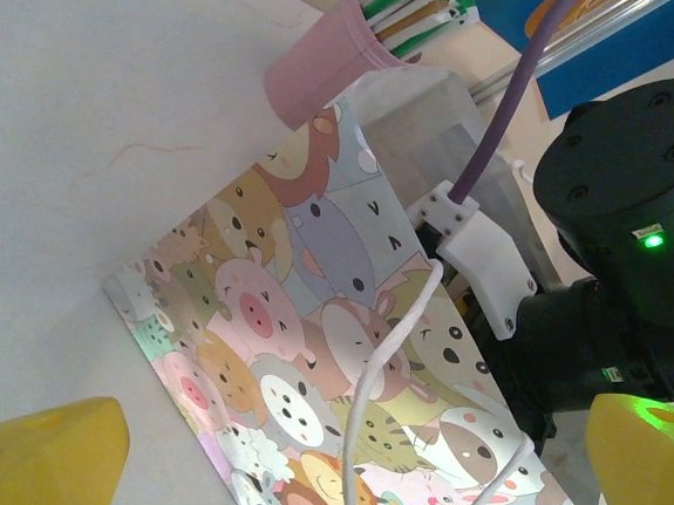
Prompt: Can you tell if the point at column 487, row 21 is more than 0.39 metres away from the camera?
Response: yes

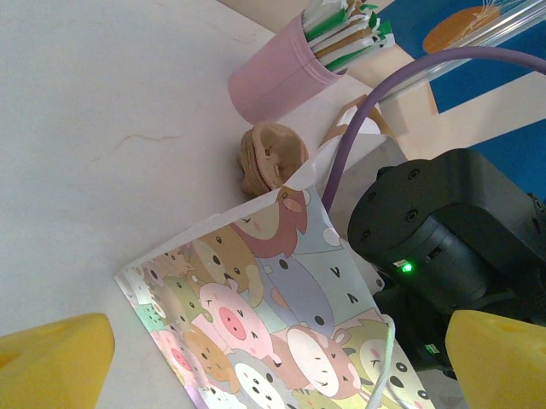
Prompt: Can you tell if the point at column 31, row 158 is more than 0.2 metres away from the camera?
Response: yes

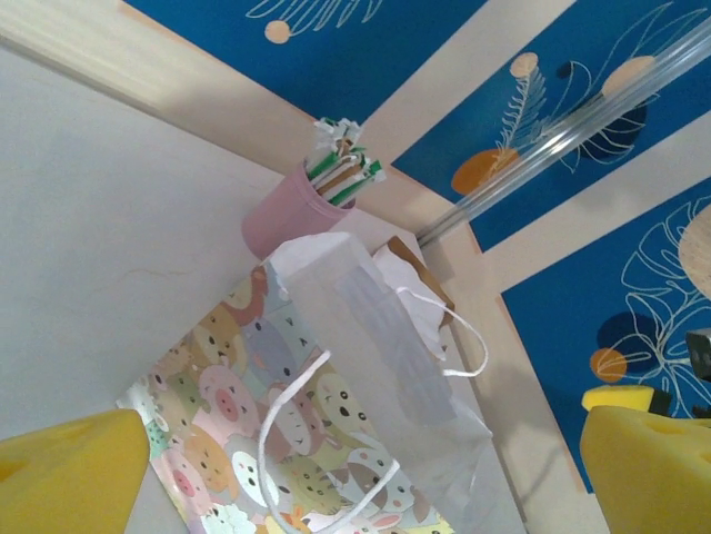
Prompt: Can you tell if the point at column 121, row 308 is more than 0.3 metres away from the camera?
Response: yes

